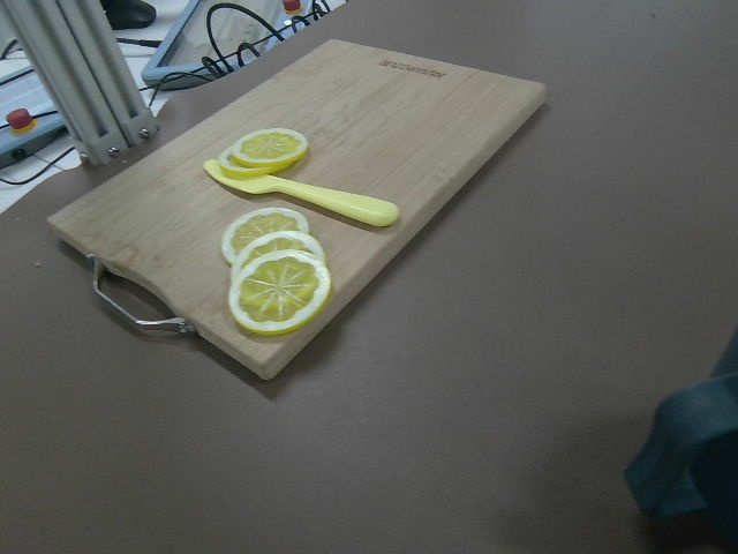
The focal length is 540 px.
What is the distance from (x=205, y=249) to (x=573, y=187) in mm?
253

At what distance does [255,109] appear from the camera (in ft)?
1.550

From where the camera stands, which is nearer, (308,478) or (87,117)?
(308,478)

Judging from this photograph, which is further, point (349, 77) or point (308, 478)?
point (349, 77)

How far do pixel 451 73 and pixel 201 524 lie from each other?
1.307 ft

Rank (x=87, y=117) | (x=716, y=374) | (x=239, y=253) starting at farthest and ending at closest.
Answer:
1. (x=87, y=117)
2. (x=239, y=253)
3. (x=716, y=374)

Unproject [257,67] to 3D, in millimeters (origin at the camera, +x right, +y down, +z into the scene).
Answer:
(-116, -221, 558)

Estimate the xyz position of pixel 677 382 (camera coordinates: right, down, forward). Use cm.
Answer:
(15.1, 5.0, 26.2)

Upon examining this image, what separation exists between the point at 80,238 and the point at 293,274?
0.572 ft

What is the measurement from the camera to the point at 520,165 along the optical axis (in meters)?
0.395

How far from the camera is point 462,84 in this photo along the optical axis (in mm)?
454

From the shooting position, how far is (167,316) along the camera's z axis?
33.3 centimetres

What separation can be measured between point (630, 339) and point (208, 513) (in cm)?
22.7

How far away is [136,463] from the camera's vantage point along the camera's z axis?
0.886 feet

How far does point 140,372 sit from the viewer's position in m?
0.310

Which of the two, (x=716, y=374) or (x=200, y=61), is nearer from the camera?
(x=716, y=374)

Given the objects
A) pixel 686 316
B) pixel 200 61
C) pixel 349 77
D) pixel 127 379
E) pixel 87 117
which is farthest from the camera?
pixel 200 61

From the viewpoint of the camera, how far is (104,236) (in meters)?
0.376

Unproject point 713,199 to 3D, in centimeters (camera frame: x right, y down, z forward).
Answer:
(22.2, -5.2, 34.5)

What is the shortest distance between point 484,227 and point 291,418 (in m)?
0.176

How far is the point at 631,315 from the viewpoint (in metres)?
0.292

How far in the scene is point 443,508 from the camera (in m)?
0.236

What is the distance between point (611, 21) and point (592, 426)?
1.493 ft
